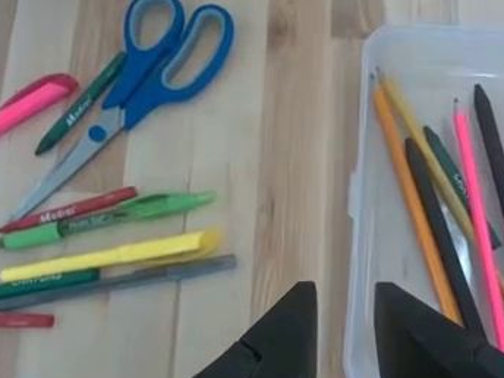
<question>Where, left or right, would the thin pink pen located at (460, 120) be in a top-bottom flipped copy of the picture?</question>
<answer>right</answer>
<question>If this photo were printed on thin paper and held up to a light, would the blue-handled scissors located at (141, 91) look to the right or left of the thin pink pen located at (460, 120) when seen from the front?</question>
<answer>left</answer>
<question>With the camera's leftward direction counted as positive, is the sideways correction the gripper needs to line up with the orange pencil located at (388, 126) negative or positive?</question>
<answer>negative</answer>
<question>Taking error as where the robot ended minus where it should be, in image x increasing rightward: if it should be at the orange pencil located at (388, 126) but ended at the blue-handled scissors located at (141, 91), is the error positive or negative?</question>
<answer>negative</answer>
